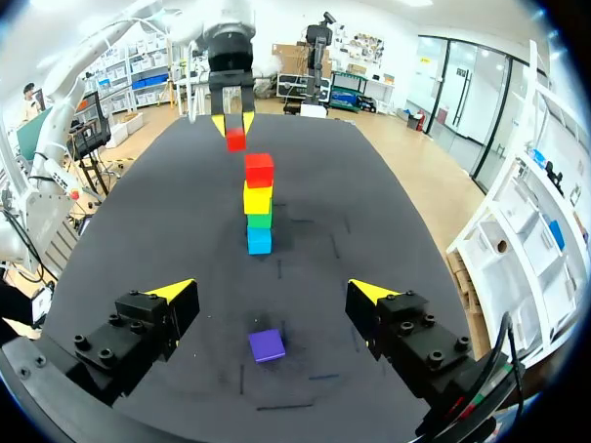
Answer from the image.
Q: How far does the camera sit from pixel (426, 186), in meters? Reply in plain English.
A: Pixel (426, 186) has a depth from the camera of 1.994 m.
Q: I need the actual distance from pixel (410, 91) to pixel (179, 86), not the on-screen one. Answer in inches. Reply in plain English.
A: The real-world distance between pixel (410, 91) and pixel (179, 86) is approximately 202.5 in.
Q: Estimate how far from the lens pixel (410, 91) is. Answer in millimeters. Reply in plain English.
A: From the lens, pixel (410, 91) is about 3875 mm away.
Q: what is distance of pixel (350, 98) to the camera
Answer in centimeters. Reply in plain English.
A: In this image, the depth of pixel (350, 98) is roughly 362.3 cm.
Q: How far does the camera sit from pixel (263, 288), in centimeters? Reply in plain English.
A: The range from the camera to pixel (263, 288) is 24.7 cm.
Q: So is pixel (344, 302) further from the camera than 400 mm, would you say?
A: No.
